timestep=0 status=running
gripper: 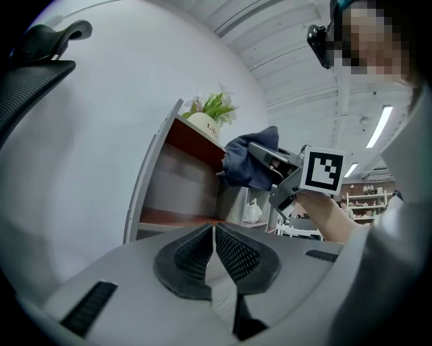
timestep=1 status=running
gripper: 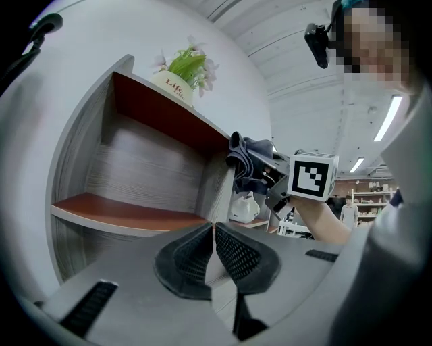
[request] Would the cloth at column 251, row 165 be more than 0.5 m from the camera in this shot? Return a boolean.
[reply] False
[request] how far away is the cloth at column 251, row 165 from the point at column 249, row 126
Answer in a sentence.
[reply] My estimate is 0.467 m.
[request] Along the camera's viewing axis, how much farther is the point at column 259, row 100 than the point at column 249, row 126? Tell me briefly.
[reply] 0.195 m, approximately.
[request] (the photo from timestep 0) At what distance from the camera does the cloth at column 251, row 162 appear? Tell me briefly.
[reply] About 0.223 m.
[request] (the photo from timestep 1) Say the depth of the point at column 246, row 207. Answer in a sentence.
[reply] That's 0.308 m.
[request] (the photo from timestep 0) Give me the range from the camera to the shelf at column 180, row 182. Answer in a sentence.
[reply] The shelf at column 180, row 182 sits about 0.322 m away.
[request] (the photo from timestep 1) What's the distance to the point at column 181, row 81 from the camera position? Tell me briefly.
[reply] Close to 0.166 m.
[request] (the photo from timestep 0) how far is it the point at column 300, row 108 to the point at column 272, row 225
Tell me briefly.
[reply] Just about 2.026 m.
